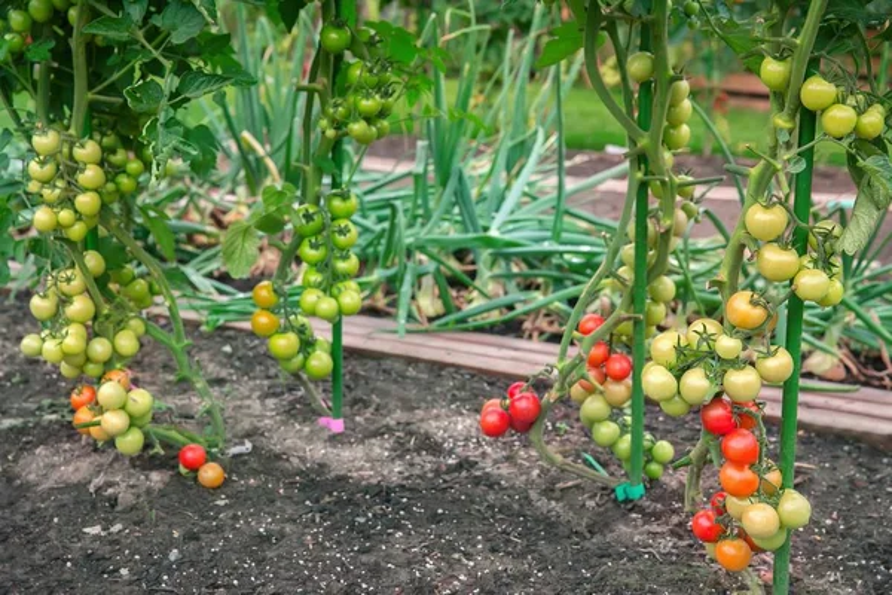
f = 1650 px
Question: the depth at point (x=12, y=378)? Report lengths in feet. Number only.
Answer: 8.2

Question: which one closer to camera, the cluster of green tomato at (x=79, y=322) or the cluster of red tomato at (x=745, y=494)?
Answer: cluster of red tomato

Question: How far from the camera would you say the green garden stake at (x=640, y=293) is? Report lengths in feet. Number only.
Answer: 6.4

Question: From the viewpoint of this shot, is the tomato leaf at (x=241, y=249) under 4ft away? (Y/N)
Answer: N

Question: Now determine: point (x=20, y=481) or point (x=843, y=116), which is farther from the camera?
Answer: point (x=20, y=481)

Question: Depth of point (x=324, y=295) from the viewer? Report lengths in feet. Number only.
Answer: 6.8

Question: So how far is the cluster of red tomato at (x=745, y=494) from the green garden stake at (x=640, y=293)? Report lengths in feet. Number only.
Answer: 1.0

